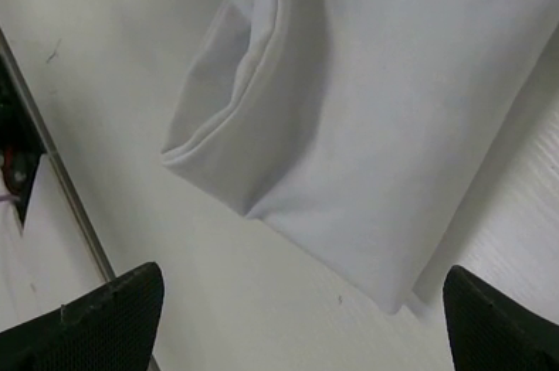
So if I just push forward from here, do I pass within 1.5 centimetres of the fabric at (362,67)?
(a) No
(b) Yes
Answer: (a)
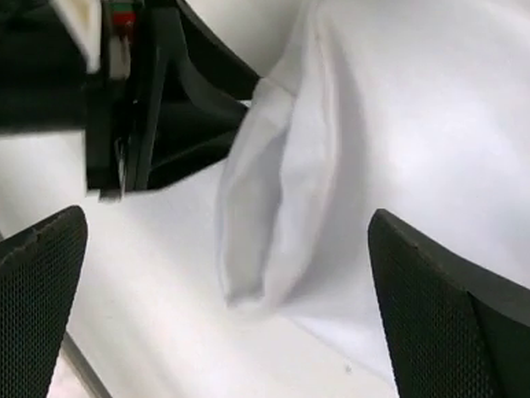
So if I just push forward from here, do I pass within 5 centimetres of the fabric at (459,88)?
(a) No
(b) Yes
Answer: (a)
